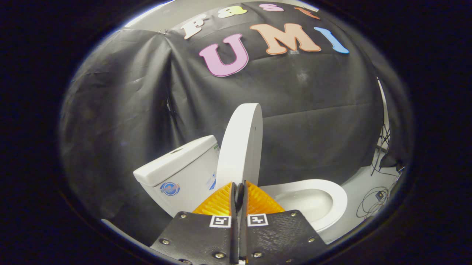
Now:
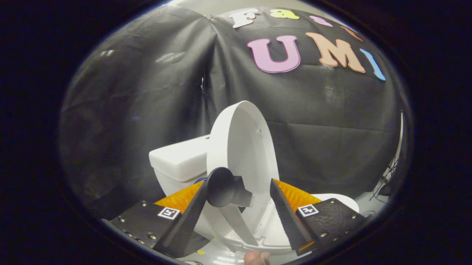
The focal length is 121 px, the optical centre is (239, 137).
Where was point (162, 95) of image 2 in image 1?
[135, 123]
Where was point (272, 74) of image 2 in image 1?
[226, 77]
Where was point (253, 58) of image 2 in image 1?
[206, 66]
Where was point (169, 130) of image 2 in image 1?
[147, 151]
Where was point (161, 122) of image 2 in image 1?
[141, 146]
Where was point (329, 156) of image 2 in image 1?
[301, 142]
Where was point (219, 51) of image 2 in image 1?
[176, 66]
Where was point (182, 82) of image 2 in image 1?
[148, 107]
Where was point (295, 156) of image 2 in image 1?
[268, 149]
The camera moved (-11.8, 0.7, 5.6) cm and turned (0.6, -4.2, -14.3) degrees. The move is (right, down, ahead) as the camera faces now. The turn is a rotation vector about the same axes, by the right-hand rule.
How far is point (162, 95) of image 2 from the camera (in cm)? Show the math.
Same point in image 1: (135, 123)
Lens distortion: too large to triangulate
Depth ≈ 40.1 cm
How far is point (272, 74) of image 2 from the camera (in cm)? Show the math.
Same point in image 1: (226, 77)
Lens distortion: too large to triangulate
Depth ≈ 57.1 cm
